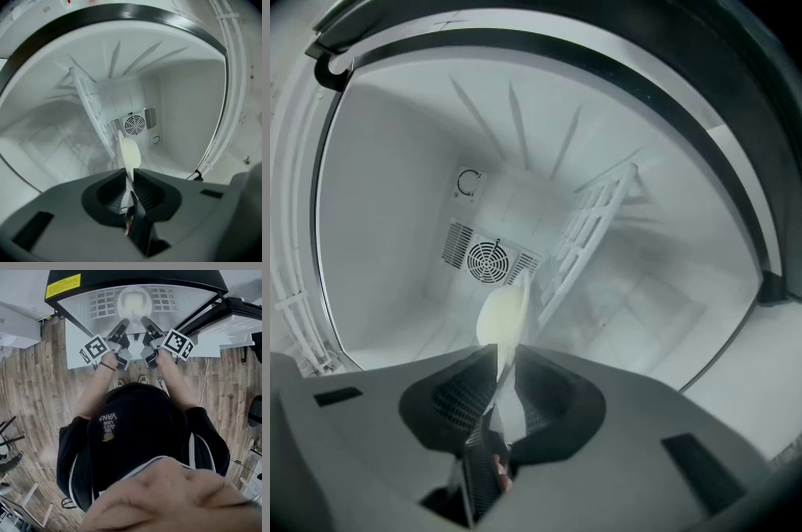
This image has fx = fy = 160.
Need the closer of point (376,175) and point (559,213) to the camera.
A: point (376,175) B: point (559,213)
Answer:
A
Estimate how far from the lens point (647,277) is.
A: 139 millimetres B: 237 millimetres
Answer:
B
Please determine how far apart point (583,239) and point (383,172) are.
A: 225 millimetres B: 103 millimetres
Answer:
A
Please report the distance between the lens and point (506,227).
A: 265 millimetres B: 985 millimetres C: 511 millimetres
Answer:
A
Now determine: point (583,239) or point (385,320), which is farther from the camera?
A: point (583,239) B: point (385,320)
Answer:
B
